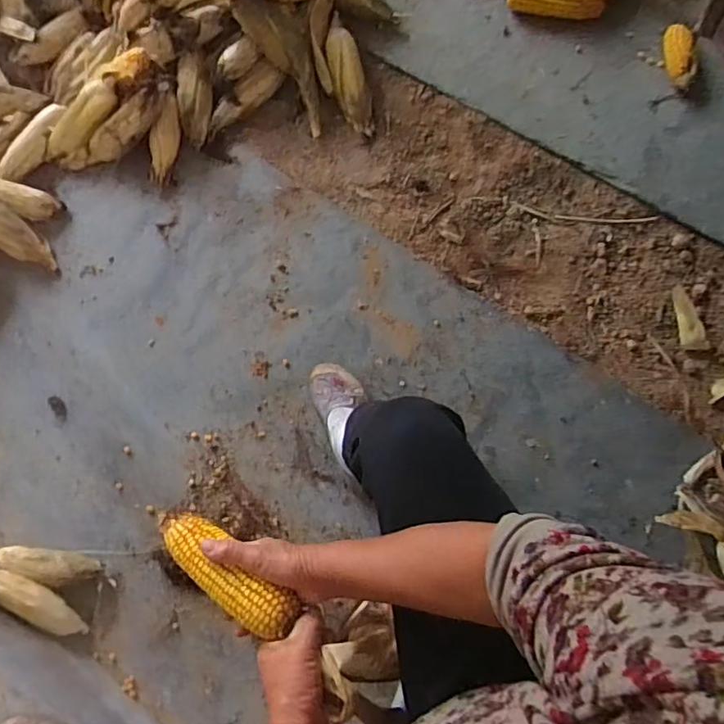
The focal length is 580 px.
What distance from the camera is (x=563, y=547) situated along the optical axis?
36.5cm

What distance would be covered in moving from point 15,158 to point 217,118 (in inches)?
16.15

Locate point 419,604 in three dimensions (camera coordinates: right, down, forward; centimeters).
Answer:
(4.6, 19.7, 45.9)

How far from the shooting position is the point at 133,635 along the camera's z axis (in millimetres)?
907

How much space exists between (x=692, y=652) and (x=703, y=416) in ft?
2.726

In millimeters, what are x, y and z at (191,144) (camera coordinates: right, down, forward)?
(-340, -429, 1154)

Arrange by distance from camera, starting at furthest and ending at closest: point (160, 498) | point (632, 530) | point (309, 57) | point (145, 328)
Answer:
point (309, 57) → point (145, 328) → point (160, 498) → point (632, 530)

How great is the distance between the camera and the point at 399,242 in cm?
109.3

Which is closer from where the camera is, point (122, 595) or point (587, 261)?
point (122, 595)

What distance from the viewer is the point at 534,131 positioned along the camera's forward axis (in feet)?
3.784

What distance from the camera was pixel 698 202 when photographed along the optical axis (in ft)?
3.542

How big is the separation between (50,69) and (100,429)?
0.773 m

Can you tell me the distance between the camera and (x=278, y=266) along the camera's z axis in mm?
1091

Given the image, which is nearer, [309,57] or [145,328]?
[145,328]

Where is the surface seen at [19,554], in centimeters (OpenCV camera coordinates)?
(-56.4, 31.7, 91.0)

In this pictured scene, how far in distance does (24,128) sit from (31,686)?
3.338 feet

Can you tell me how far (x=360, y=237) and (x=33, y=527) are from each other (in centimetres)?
78.5

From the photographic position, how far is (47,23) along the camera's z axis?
3.905 ft

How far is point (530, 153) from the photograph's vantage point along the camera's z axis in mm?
1157

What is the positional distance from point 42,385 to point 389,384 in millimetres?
647

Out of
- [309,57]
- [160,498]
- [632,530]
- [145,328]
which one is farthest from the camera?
[309,57]

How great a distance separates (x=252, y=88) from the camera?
3.822 feet

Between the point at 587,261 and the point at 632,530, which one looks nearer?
the point at 632,530
